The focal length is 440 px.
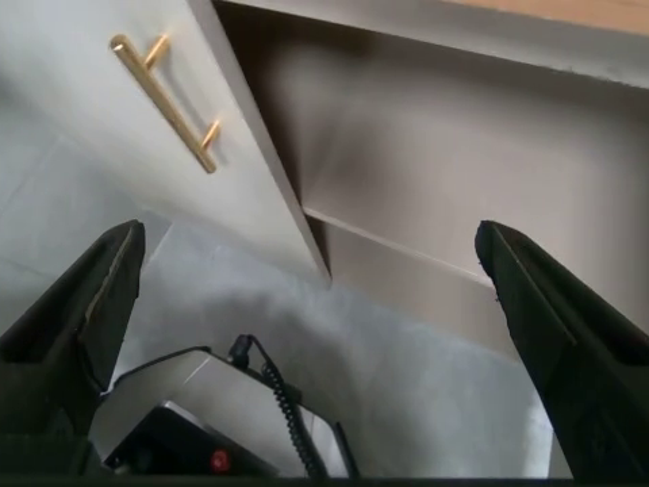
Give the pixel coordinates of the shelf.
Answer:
[444,264]

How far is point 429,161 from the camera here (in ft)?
1.736

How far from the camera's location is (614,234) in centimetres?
47.4

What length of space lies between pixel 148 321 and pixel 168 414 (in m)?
0.397

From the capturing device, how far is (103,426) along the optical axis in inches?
30.65

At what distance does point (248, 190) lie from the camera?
0.396 metres

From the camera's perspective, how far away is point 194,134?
12.21 inches

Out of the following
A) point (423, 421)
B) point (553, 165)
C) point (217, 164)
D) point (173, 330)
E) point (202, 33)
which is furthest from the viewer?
point (173, 330)

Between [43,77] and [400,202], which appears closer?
[43,77]

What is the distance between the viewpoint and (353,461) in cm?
81.5

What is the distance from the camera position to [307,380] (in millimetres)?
865

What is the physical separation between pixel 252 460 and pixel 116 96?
70.7cm

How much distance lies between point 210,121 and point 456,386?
686 millimetres

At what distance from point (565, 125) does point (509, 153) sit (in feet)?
0.231

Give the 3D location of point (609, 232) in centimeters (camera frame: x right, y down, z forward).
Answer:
(28.9, -1.2, 47.5)

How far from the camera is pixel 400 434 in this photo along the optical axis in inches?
31.49

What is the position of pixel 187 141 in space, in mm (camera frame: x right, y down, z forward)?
(-92, -68, 286)

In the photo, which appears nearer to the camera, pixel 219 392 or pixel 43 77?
pixel 43 77
